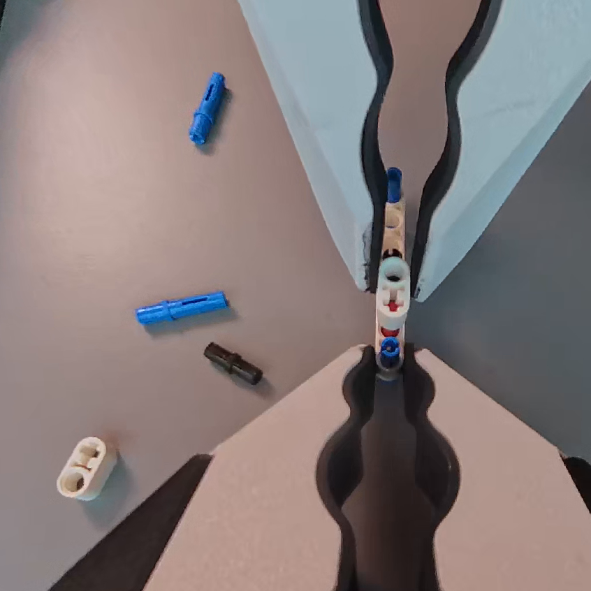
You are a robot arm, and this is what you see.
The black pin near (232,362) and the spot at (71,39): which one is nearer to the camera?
It's the black pin near (232,362).
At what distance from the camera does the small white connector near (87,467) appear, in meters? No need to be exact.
I'd estimate 0.14 m.
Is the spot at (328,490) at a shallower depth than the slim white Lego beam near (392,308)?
Yes
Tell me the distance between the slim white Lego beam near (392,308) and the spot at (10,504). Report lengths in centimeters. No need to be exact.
That's roughly 11 cm.
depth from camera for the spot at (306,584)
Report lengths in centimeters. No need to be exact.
Looks like 7 cm.
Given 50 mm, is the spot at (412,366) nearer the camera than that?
No
